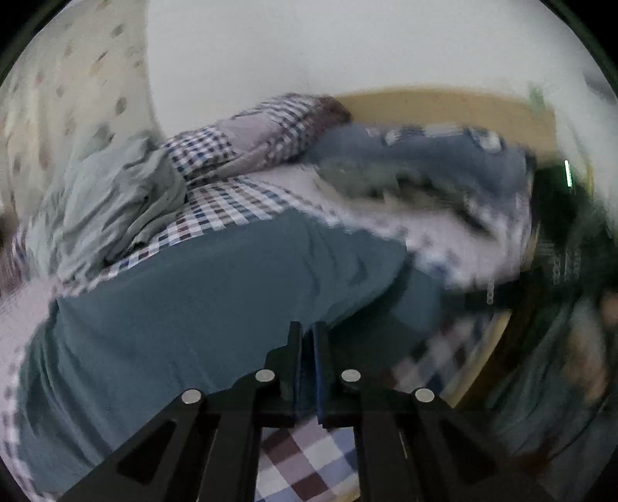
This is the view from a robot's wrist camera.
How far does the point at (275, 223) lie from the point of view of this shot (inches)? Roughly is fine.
Maybe 16 inches.
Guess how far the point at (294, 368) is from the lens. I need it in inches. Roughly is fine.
3 inches, roughly.
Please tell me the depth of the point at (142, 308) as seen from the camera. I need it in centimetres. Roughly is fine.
Roughly 21 centimetres.
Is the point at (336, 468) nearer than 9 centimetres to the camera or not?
no
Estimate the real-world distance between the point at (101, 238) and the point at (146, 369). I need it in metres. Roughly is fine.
Straight line: 0.38 metres.
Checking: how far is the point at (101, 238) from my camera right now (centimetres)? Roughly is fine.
Around 36 centimetres.
